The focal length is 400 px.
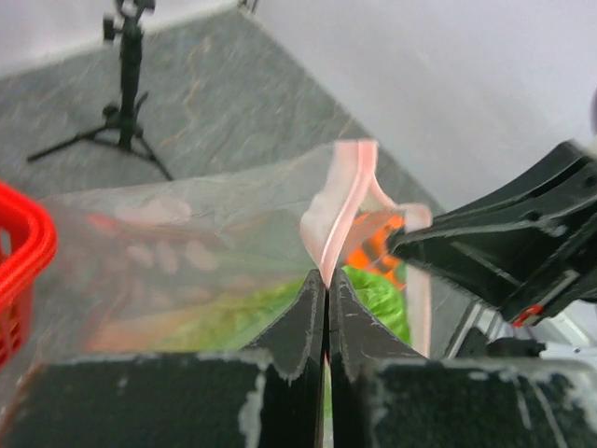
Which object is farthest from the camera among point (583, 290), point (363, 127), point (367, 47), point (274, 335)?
point (363, 127)

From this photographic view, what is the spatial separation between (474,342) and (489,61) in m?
0.45

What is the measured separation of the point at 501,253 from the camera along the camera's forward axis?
0.23 m

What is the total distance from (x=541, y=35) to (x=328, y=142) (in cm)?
36.6

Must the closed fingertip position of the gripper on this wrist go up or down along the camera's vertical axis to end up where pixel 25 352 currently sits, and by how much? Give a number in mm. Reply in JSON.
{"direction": "down", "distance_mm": 110}

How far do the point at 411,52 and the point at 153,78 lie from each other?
426mm

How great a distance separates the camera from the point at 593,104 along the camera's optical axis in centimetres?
54.5

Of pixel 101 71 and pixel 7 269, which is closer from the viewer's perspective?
pixel 7 269

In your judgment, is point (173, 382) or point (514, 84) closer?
point (173, 382)

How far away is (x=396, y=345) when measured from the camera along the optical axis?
0.08 m

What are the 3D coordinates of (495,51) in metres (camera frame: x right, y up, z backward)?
(0.304, 0.265, -0.594)

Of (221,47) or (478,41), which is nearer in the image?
(478,41)

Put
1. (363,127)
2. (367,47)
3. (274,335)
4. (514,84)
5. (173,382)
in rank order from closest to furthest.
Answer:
(173,382), (274,335), (514,84), (367,47), (363,127)

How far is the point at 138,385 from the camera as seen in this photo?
0.108 feet

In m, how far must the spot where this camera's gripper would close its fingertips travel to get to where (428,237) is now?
0.10

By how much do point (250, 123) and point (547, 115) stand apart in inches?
18.57

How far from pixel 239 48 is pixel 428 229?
2.093ft

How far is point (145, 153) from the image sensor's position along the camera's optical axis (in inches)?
22.69

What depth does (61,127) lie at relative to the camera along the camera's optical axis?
55.0cm

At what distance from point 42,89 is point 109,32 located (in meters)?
0.23

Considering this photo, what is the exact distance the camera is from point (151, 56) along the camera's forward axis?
25.98 inches

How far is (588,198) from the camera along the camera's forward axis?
0.19m

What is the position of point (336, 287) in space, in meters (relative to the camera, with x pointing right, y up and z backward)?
(0.011, -0.019, -0.119)

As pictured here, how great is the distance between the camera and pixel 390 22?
675 millimetres

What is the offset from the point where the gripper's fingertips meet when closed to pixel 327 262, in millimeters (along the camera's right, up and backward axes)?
(-1, 6, 11)

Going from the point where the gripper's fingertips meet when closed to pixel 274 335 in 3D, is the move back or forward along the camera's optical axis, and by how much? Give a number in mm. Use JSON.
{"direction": "back", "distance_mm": 63}

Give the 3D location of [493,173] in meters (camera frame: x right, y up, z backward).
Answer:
(0.352, 0.091, -0.696)
